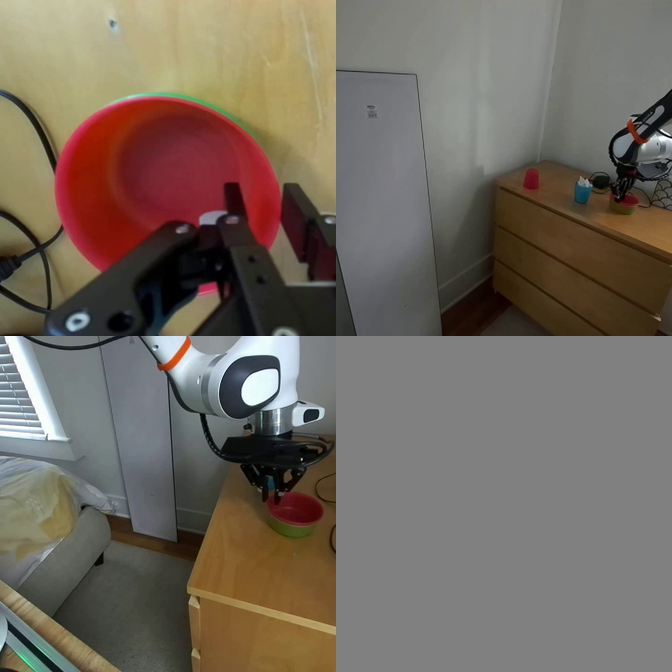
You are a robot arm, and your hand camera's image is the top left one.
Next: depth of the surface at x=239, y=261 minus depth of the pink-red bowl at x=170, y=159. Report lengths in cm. about -12.5cm
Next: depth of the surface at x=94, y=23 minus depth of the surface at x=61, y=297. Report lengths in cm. about -9.4cm
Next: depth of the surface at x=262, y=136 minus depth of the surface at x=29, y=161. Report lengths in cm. about -4.0cm
